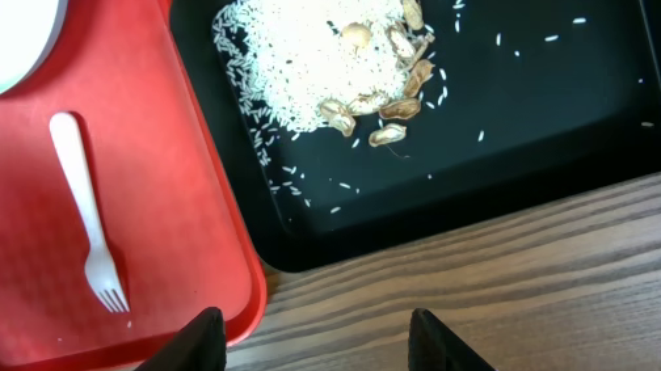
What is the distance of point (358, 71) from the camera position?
267mm

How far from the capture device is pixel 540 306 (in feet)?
0.95

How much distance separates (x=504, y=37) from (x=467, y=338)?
201 millimetres

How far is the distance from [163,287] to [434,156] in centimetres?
22.4

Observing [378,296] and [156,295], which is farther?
[156,295]

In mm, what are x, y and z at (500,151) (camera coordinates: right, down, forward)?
(107, -22, 270)

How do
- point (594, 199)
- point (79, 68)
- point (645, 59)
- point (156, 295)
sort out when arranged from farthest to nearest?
point (156, 295)
point (79, 68)
point (594, 199)
point (645, 59)

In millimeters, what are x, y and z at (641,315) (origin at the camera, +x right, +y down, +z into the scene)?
(201, 84, 282)

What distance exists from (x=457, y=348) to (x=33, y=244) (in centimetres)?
36.7

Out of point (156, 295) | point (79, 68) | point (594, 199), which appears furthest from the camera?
point (156, 295)

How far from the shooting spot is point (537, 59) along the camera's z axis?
0.839 ft

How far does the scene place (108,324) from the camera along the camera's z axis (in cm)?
33.9

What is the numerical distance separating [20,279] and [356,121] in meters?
0.30

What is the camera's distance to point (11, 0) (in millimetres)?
288

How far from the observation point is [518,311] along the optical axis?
0.29 metres

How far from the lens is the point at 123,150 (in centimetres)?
30.4

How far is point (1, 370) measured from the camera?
362 mm

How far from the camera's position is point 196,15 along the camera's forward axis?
26.0 centimetres

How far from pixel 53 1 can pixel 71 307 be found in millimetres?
234

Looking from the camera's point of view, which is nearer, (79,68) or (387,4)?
(387,4)

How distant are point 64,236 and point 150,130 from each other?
11.6 centimetres

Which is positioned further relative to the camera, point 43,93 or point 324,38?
point 43,93

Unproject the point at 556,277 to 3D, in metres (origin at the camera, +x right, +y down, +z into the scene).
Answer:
(0.148, 0.060, 0.284)
